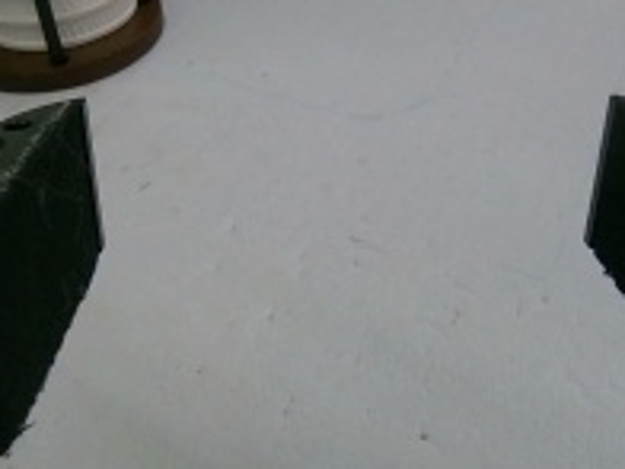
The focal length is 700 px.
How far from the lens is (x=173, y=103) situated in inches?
11.91

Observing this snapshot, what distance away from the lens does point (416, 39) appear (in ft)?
1.106

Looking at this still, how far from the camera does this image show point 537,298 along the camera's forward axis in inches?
8.88

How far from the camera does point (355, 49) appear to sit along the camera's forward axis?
1.088 ft

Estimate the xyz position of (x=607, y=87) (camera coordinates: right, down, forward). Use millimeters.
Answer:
(131, -65, 307)

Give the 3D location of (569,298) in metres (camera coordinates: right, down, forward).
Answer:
(0.081, 0.020, 0.225)

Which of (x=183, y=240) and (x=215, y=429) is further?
(x=183, y=240)

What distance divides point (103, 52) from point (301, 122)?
0.334 ft

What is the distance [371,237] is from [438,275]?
2.7cm

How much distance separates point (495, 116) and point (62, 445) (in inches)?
8.17

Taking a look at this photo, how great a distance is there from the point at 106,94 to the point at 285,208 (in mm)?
114

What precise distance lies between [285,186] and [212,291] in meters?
0.056

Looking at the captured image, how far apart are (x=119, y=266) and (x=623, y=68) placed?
239 mm

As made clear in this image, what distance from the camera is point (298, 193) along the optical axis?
26.1 cm

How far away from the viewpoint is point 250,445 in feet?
0.628

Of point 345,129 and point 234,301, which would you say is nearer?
point 234,301

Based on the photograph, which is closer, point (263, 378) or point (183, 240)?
point (263, 378)

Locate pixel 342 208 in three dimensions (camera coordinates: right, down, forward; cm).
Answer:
(1.1, -1.0, 25.4)

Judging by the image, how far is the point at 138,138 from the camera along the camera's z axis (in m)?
0.285

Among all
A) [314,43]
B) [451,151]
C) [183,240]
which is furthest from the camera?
[314,43]

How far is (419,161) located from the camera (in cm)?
27.2

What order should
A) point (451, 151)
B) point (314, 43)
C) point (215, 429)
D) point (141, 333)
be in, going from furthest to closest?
1. point (314, 43)
2. point (451, 151)
3. point (141, 333)
4. point (215, 429)

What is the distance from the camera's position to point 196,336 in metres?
0.216
